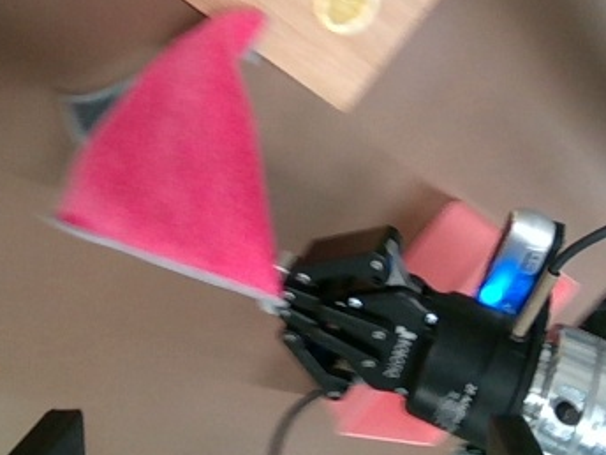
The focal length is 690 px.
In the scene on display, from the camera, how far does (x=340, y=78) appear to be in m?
0.644

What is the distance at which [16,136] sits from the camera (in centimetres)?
53.2

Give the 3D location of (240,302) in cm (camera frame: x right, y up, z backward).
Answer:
(-7.0, -8.3, -78.7)

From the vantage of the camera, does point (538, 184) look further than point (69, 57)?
Yes

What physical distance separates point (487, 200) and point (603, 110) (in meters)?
0.215

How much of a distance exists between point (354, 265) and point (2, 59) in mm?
293

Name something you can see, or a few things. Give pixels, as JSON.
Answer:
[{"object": "cloth", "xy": [180, 177]}]

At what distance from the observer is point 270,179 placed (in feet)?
2.273

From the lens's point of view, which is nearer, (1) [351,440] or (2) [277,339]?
(2) [277,339]

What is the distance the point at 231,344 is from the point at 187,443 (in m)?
0.169

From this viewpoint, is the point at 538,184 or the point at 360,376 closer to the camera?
the point at 360,376

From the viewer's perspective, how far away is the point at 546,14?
74.7cm

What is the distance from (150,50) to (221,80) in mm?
75

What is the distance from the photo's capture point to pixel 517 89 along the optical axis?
0.803 metres

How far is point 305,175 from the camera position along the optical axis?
714 mm

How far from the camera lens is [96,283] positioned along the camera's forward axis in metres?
0.664

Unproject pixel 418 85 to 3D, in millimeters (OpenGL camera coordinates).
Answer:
(123, 152, -715)

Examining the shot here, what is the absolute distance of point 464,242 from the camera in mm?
846
